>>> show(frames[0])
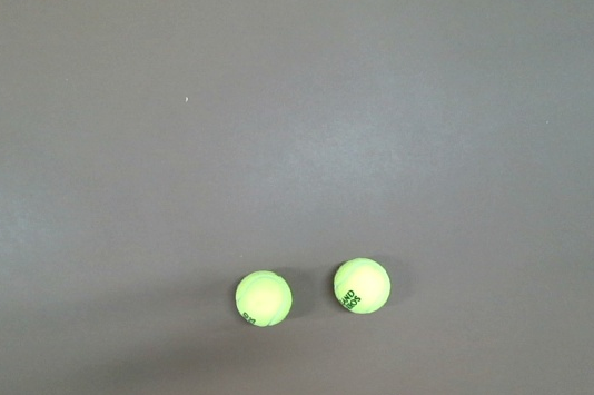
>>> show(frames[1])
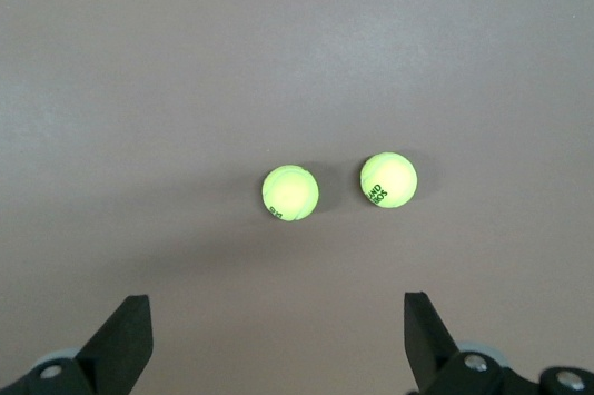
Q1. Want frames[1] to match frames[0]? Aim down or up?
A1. up

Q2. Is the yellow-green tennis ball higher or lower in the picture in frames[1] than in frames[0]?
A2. higher

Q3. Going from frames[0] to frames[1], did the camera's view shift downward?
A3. yes

